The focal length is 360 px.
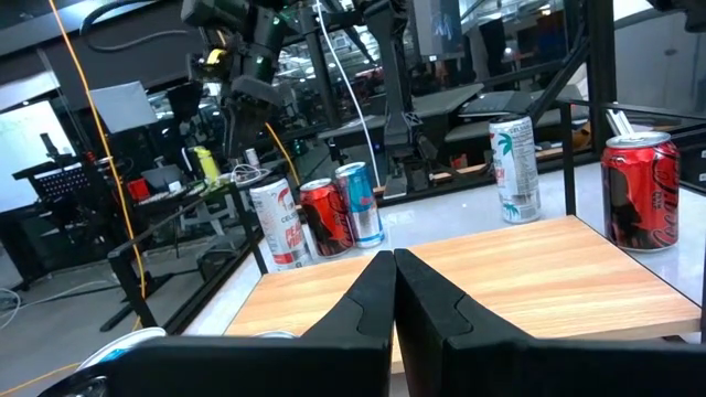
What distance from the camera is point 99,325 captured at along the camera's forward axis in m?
2.883

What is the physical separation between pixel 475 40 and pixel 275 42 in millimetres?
3498

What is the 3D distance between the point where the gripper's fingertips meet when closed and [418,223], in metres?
0.537

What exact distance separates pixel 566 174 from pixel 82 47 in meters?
4.467

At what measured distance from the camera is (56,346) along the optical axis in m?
2.726

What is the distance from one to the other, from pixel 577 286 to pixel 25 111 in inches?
186.88

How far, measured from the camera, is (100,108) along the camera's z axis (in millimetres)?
3317

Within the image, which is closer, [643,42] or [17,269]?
[643,42]

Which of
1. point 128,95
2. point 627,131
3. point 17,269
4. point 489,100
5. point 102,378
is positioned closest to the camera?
point 102,378

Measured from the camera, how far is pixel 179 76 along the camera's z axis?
3498 mm

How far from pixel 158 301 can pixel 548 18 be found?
4.404 m

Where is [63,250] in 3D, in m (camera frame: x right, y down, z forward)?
(-3.394, 0.563, 4.094)

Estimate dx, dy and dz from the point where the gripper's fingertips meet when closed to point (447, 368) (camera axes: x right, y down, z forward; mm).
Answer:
(5, 8, -51)

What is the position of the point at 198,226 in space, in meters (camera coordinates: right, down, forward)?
(-1.628, 0.250, 3.666)

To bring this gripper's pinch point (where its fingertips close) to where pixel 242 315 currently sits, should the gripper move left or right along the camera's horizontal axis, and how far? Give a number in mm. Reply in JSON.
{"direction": "left", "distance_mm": 135}

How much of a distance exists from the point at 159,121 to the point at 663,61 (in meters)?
4.217

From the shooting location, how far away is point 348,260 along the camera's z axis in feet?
1.486

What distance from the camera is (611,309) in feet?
0.846

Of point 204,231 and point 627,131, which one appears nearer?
point 627,131

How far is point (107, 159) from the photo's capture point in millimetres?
2358

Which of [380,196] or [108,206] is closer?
[380,196]

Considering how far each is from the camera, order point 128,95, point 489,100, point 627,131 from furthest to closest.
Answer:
1. point 128,95
2. point 489,100
3. point 627,131

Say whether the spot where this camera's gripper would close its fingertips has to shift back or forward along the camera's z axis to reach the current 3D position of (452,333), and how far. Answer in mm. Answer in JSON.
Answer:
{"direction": "back", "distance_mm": 50}

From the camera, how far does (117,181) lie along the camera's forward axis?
91.77 inches

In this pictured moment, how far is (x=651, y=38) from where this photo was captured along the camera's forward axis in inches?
98.97

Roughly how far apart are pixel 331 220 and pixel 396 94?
0.299m

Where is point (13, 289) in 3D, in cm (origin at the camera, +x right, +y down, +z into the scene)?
(-392.5, 99.9, 405.6)
